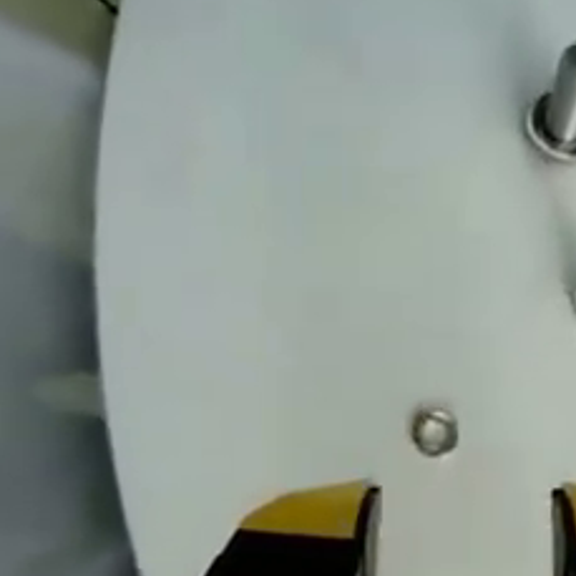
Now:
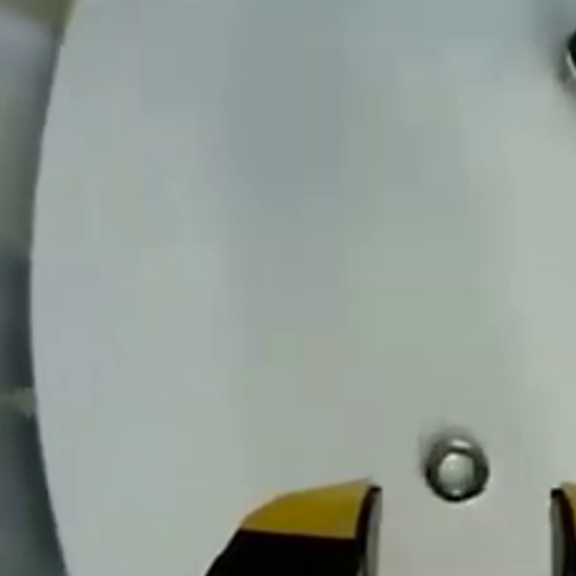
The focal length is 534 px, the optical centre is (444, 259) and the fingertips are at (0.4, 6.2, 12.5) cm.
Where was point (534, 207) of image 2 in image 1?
[497, 242]
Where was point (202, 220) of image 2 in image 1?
[237, 246]
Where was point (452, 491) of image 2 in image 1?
[432, 447]
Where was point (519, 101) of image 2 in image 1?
[485, 155]
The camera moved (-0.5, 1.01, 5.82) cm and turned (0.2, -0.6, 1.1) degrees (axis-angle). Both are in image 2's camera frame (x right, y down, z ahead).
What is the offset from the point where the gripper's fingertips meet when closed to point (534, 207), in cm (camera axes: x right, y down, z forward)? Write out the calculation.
Match in image 1: (497, 242)
Lens distortion: small
Without the rotation = (497, 242) rotated by (-0.2, 0.6, -1.1) degrees = (502, 243)
Disparity in y = 243 - 207 = 36 px
Pixels from centre = 243 - 259 = -16 px
Depth = (focal length * move down - pixels from centre * move ahead) / disparity = (534 * 1.01 - (-16) * 5.82) / 36 = (539.34 - (-93.12)) / 36 = 632.46 / 36 = 17.6 cm
Right of the camera = (x - centre x) * depth / focal length = (534 - 444) * 17.6 / 534 = 3.0 cm
Down from the camera = (y - centre y) * depth / focal length = (207 - 259) * 17.6 / 534 = -1.7 cm
Offset = (right, down, depth) - fingertips = (3.0, -1.7, 17.6) - (0.4, 6.2, 12.5) = (2.6, -7.9, 5.1) cm
Between the fingers? no
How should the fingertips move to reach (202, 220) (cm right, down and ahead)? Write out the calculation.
Match in image 1: (237, 246)
Lens distortion: too large to triangulate
Depth: about 18.1 cm
Right of the camera: about -8.9 cm
Down from the camera: about -1.4 cm
Offset = (right, down, depth) - fingertips = (-8.9, -1.4, 18.1) - (0.4, 6.2, 12.5) = (-9.3, -7.6, 5.6) cm
Between the fingers? no
